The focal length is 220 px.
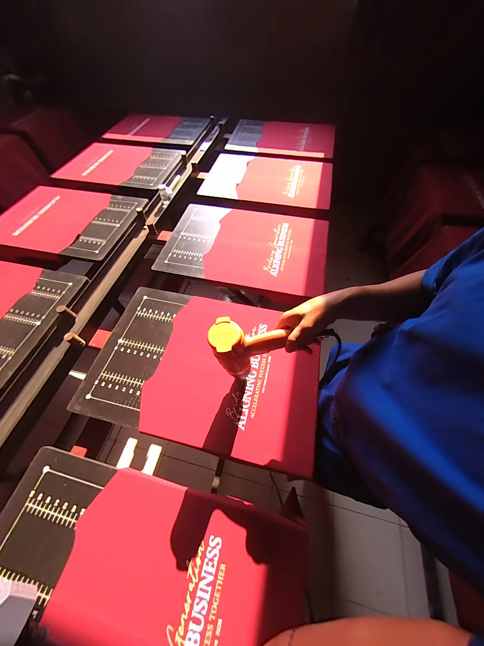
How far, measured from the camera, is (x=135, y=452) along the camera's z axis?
123.3 cm

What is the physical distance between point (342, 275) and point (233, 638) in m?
2.211

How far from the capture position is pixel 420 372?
0.264m

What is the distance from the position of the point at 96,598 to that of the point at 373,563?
1.261 metres

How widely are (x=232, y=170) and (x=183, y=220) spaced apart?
645 mm

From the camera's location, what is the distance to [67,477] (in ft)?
1.534

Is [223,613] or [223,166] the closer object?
[223,613]

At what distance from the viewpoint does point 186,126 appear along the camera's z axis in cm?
143.0

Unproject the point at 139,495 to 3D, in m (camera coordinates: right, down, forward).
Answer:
(-0.207, 0.348, 0.440)

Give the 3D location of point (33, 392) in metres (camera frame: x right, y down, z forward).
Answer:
(-0.535, 0.179, 0.558)

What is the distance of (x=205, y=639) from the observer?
353mm

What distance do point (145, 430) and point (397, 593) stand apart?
1372 mm

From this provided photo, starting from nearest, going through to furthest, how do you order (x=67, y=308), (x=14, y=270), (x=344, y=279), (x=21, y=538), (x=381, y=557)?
(x=21, y=538) < (x=67, y=308) < (x=14, y=270) < (x=381, y=557) < (x=344, y=279)

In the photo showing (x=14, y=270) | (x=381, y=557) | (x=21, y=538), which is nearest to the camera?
(x=21, y=538)

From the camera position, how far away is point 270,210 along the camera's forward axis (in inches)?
39.01

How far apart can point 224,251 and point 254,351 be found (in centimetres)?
51.5

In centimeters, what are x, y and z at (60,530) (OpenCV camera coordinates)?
(-35.1, 40.1, 42.2)

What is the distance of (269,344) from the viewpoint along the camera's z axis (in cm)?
39.9

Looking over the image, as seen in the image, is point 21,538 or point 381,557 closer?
point 21,538

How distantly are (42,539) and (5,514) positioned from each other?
0.111 m

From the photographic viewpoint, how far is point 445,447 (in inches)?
8.33

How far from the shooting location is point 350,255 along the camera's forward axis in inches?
78.12

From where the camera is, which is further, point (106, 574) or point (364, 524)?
point (364, 524)
